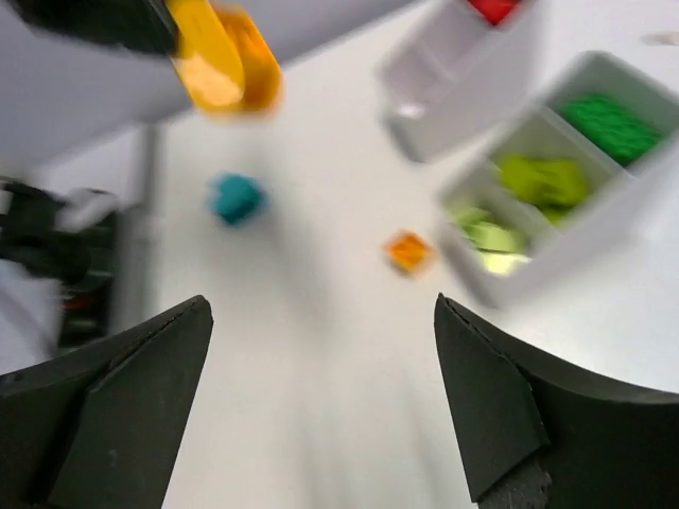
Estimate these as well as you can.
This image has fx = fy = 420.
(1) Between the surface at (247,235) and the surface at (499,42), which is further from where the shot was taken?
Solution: the surface at (247,235)
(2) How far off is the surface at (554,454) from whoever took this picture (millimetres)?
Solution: 68 mm
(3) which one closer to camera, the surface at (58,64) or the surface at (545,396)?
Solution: the surface at (545,396)
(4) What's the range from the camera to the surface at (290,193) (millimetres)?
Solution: 522 mm
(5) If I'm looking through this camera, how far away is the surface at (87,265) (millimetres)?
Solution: 518 mm
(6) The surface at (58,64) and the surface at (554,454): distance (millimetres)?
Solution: 794 mm
